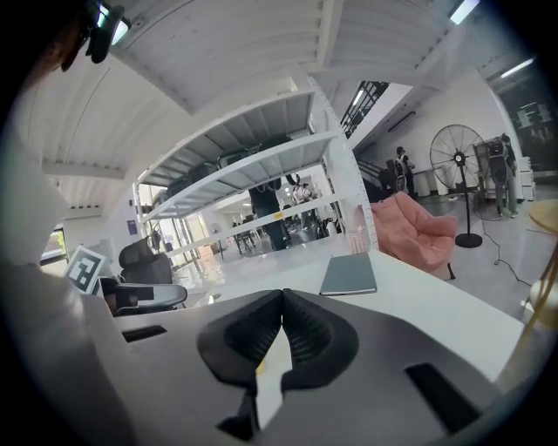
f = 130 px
[request] Tell me the distance from the viewpoint to point (369,125). (in feet) Reply in plain English.
[reply] About 9.8 ft from the camera.
[request] Please tell me the depth of point (214,213) as seen from the camera. (in feet) Reply in plain English.
[reply] It's about 20.0 ft away.
[request] Range to point (376,150), in feet? Reply in plain English.
[reply] Close to 12.9 ft.
[request] depth from camera for point (356,226)
(in feet) Reply in plain English.
[reply] Roughly 4.0 ft from the viewpoint.
